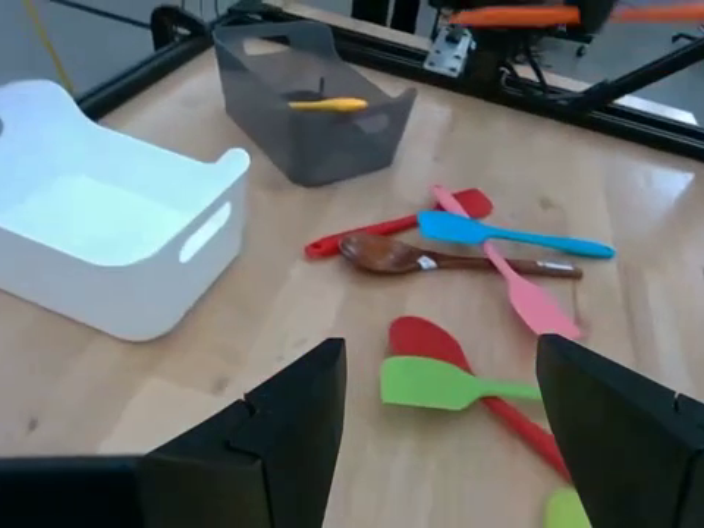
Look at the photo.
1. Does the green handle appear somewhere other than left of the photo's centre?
Yes.
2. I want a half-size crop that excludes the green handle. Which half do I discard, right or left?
Right.
